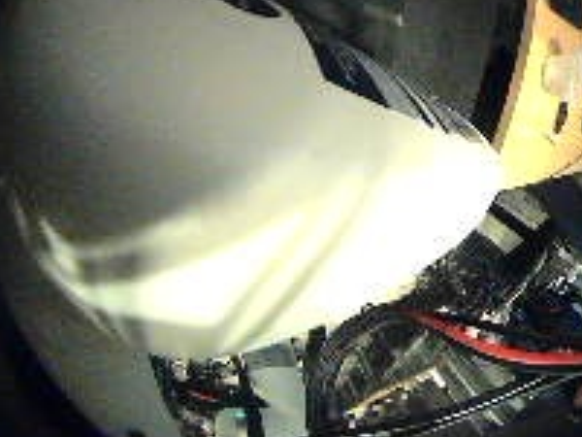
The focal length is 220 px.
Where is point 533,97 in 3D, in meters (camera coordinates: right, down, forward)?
(0.433, -0.182, 0.184)

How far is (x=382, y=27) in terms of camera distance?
141 millimetres

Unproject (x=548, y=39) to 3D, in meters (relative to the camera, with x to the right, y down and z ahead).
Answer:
(0.450, -0.284, 0.103)

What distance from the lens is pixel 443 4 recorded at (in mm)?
114

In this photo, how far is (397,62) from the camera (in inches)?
6.43

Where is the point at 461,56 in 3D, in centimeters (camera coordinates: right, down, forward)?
(19.3, -18.1, 15.1)

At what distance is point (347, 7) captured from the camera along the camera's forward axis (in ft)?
0.432

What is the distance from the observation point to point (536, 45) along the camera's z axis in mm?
120

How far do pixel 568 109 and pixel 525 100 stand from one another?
278 mm

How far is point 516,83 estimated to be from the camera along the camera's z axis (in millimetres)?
190

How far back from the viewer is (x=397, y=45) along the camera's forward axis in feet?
0.497

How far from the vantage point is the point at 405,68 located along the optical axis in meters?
0.167

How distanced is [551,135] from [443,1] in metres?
0.469

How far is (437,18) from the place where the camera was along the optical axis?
0.126 m

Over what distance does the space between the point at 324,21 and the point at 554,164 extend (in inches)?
27.88
